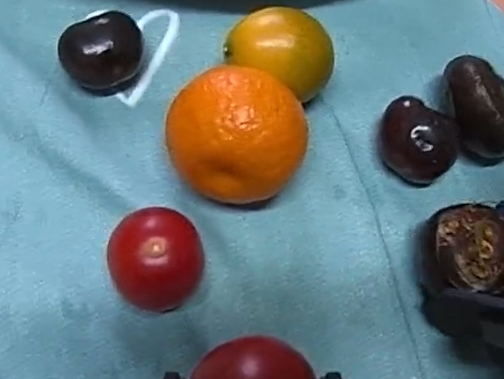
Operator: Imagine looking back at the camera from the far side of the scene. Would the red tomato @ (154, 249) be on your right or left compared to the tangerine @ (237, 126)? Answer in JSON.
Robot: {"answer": "right"}
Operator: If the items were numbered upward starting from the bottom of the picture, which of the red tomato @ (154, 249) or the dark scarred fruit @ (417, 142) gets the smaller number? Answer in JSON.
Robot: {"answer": "the red tomato"}
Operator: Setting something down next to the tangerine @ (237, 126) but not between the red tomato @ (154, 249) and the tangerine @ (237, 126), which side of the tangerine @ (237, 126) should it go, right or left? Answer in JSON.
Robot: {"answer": "right"}
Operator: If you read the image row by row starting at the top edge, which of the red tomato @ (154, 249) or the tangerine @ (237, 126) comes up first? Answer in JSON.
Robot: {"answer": "the tangerine"}
